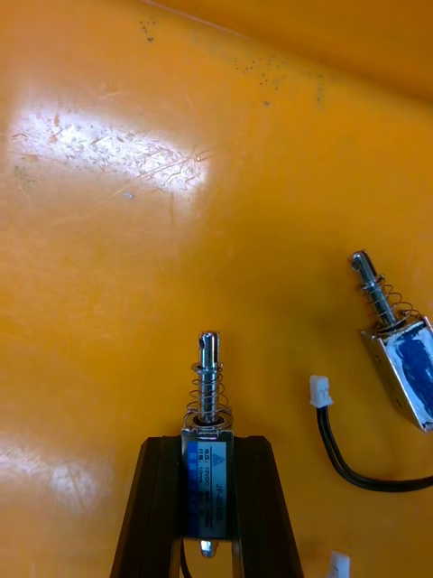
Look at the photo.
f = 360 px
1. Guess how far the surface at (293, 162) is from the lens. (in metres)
About 0.105 metres.
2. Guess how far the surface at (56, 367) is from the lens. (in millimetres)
Looks like 111 millimetres.
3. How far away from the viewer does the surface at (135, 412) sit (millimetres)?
Roughly 112 millimetres.
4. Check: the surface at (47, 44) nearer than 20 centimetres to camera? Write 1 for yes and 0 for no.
1
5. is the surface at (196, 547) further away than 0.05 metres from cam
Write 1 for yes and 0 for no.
1
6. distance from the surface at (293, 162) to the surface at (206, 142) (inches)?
That's roughly 1.0 inches.
